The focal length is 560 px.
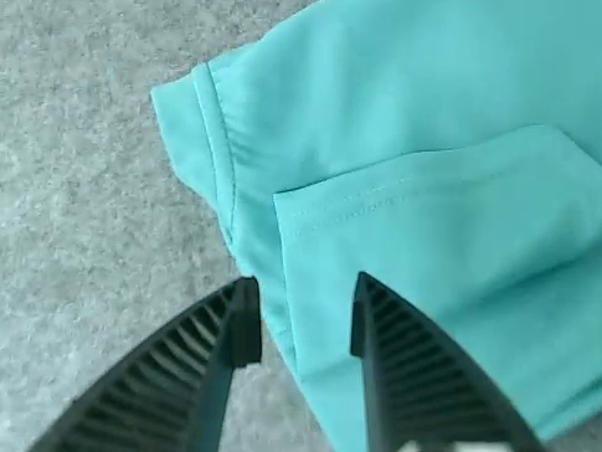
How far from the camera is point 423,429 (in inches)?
3.40

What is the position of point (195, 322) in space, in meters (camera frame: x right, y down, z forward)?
(-0.021, 0.019, 0.113)

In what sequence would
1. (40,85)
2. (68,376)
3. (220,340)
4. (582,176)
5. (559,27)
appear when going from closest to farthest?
(220,340), (582,176), (559,27), (68,376), (40,85)

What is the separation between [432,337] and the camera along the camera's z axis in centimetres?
10.8

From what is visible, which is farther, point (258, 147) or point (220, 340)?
point (258, 147)

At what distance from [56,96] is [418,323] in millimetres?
252

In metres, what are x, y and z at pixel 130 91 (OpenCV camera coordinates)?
(-0.086, -0.068, 0.281)

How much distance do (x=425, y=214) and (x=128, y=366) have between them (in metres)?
0.141

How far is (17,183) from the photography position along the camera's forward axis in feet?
0.950

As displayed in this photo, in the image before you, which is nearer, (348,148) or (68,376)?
(348,148)

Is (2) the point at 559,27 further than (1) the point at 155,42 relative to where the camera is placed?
No

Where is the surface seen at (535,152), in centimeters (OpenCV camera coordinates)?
(8.6, -2.7, 20.6)

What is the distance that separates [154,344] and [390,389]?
44 millimetres

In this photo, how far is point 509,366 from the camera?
0.683 feet

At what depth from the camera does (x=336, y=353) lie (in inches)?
8.53

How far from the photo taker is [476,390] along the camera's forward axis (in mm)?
93

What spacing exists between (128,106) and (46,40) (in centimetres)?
6.9

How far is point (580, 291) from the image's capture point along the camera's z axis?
202 mm

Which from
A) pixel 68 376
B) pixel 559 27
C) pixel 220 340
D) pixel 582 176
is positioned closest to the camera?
pixel 220 340

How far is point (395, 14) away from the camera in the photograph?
23.2 centimetres

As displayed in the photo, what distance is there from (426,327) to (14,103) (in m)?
0.274

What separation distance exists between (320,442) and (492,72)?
0.530ft

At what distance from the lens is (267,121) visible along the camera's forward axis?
8.96 inches
